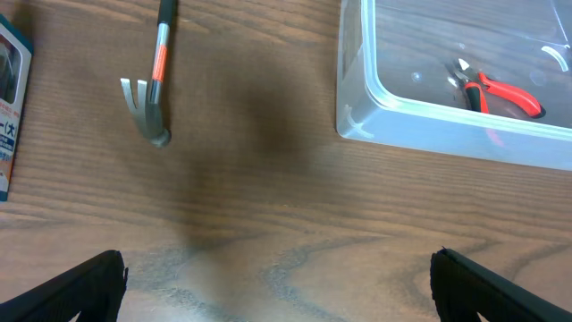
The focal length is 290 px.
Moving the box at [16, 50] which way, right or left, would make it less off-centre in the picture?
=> right
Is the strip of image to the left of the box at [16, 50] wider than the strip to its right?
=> no
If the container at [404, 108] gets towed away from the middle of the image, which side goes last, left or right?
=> left
